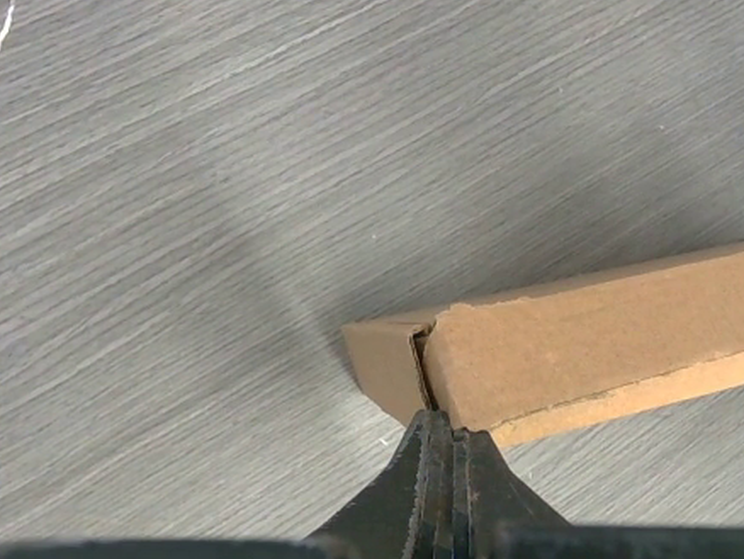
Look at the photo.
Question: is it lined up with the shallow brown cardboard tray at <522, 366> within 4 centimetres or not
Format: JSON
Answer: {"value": true}

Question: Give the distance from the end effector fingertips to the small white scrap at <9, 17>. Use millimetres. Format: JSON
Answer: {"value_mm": 221}

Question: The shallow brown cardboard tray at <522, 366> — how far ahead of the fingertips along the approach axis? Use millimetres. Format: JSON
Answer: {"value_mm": 9}

